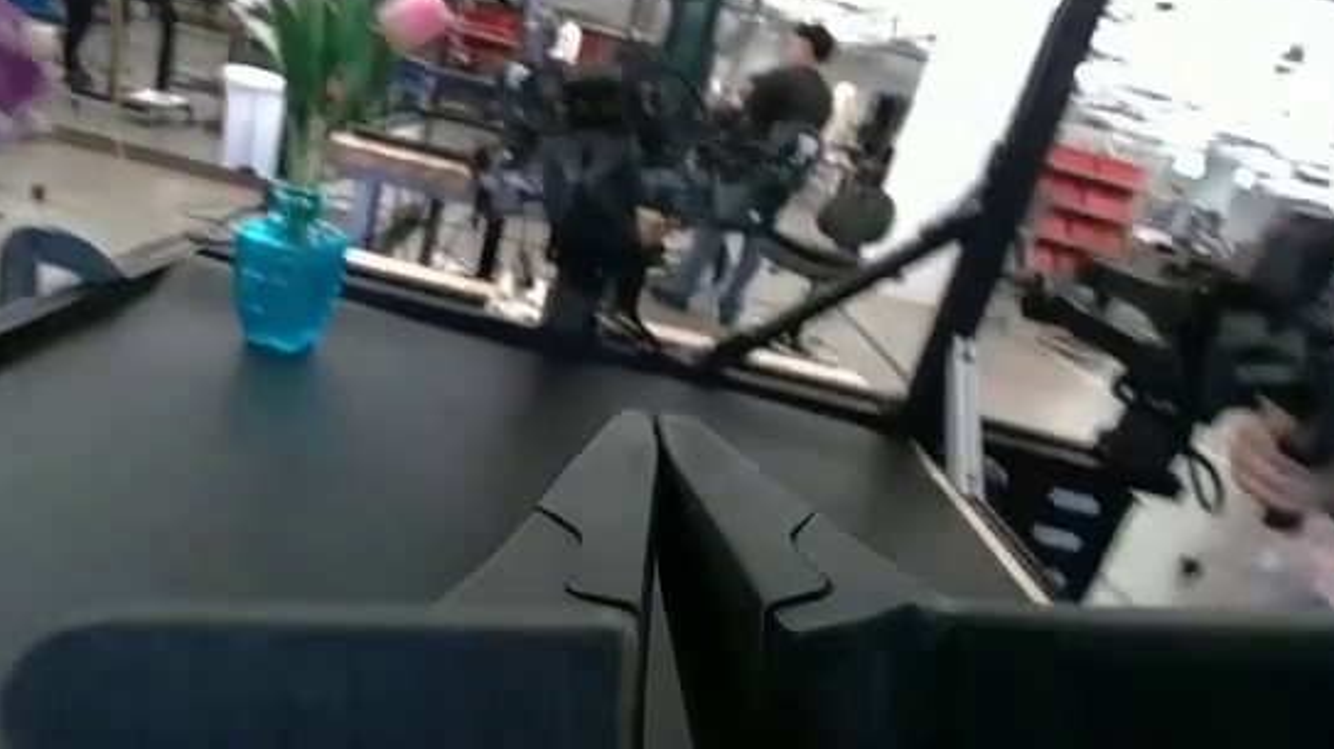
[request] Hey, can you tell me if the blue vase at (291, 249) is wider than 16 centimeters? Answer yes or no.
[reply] No.
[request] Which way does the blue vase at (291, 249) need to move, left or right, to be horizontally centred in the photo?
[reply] right
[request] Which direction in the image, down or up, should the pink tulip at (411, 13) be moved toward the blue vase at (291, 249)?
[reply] down
